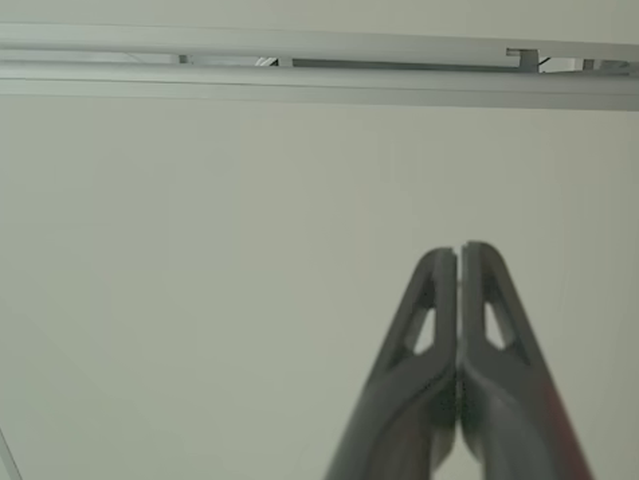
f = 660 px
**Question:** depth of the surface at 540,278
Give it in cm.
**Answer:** The camera is 80.0 centimetres from the surface at 540,278.

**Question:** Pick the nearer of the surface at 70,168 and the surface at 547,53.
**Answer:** It's the surface at 547,53.

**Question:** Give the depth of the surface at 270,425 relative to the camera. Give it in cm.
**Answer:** 105.1 centimetres from the camera.

